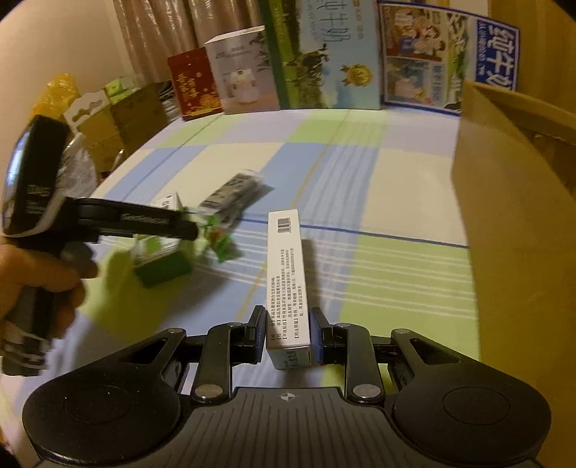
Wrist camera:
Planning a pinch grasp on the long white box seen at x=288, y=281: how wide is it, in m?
0.022
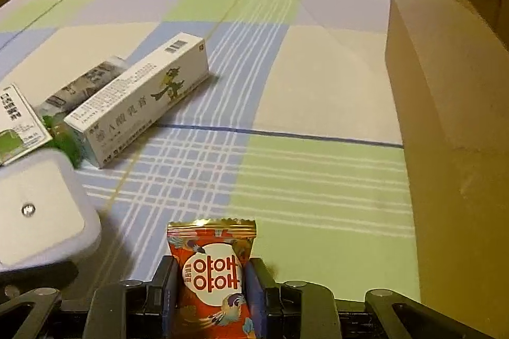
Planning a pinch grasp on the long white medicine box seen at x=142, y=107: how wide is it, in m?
0.046
